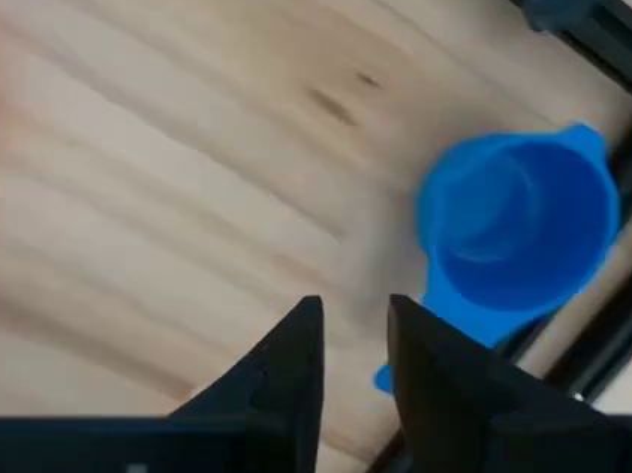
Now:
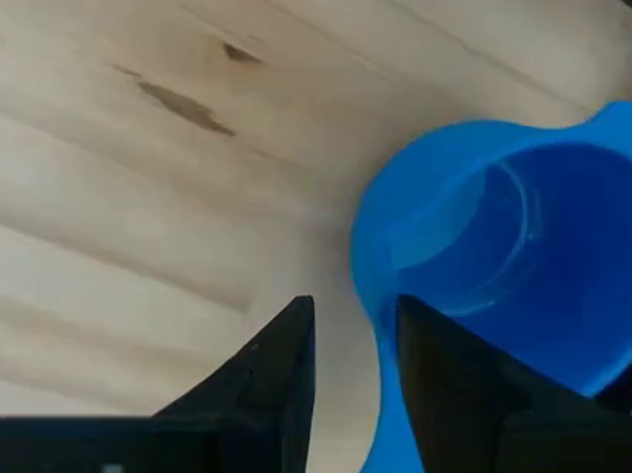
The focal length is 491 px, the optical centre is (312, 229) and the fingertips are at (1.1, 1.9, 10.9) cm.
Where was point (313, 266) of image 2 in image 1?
[392, 218]
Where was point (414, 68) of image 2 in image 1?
[469, 99]
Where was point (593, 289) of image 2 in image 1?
[562, 247]
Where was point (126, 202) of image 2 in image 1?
[287, 157]
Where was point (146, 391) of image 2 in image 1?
[274, 284]
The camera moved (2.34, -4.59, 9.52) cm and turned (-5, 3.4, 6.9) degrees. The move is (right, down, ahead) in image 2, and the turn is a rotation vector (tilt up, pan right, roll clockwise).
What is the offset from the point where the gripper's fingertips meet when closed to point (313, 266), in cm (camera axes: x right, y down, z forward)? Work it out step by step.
In image 1: (392, 218)
Lens distortion: small
Without the rotation = (392, 218) rotated by (5, -3.4, -6.9) degrees = (358, 167)
Parallax in y = 167 − 266 = -99 px
Pixels from centre = 167 − 229 = -62 px
Depth = (focal length × move down − pixels from centre × move ahead) / parallax = (491 × (-4.59) − (-62) × 9.52) / (-99) = (-2253.69 − (-590.24)) / (-99) = -1663.45 / (-99) = 16.8 cm
Right of the camera = (x − centre x) × depth / focal length = (313 − 312) × 16.8 / 491 = 0.0 cm
Down from the camera = (y − centre y) × depth / focal length = (266 − 229) × 16.8 / 491 = 1.3 cm
Offset = (right, down, depth) − fingertips = (0.0, 1.3, 16.8) − (1.1, 1.9, 10.9) = (-1.1, -0.6, 5.9) cm
Between the fingers? no
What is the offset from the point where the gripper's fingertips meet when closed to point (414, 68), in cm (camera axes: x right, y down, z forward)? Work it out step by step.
In image 1: (469, 99)
Lens distortion: small
Without the rotation = (469, 99) rotated by (5, -3.4, -6.9) degrees = (422, 38)
Parallax in y = 38 − 68 = -30 px
Pixels from centre = 38 − 229 = -191 px
Depth = (focal length × move down − pixels from centre × move ahead) / parallax = (491 × (-4.59) − (-191) × 9.52) / (-30) = (-2253.69 − (-1818.32)) / (-30) = -435.37 / (-30) = 14.5 cm
Right of the camera = (x − centre x) × depth / focal length = (414 − 312) × 14.5 / 491 = 3.0 cm
Down from the camera = (y − centre y) × depth / focal length = (68 − 229) × 14.5 / 491 = -4.8 cm
Offset = (right, down, depth) − fingertips = (3.0, -4.8, 14.5) − (1.1, 1.9, 10.9) = (1.9, -6.7, 3.6) cm
Between the fingers? no
